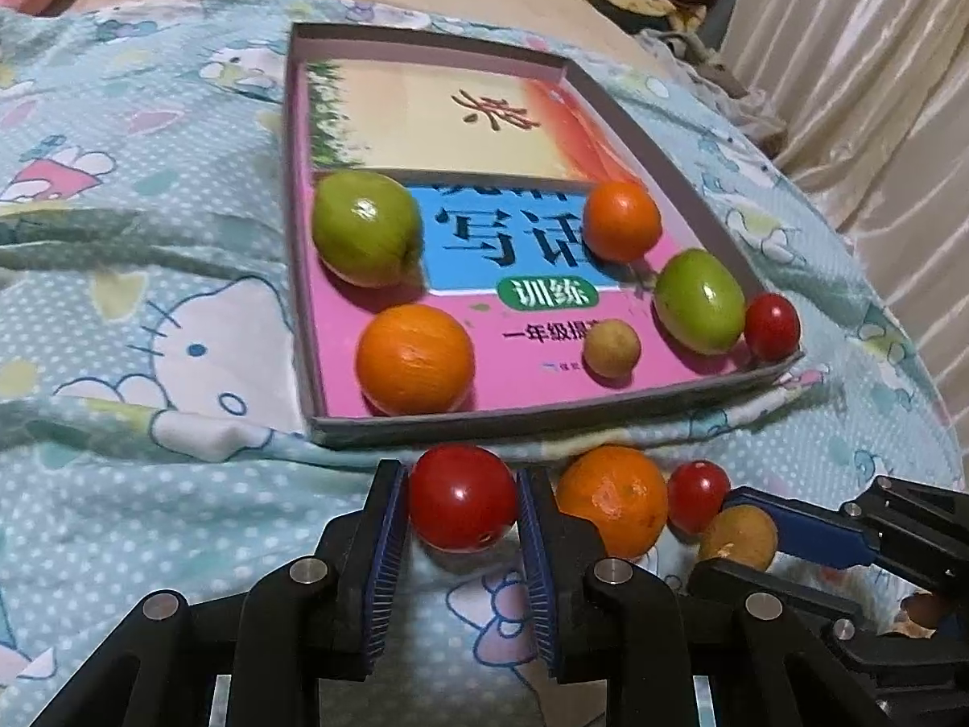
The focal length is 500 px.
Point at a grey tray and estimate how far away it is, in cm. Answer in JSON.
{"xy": [542, 420], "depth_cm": 15.1}
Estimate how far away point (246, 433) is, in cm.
12.5
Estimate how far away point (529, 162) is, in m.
0.263
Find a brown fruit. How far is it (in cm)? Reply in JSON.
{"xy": [610, 348], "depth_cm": 18.4}
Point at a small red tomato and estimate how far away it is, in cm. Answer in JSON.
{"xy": [698, 493], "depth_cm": 17.0}
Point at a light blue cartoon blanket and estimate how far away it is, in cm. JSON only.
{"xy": [75, 298], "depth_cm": 15.2}
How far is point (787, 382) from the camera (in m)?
0.211
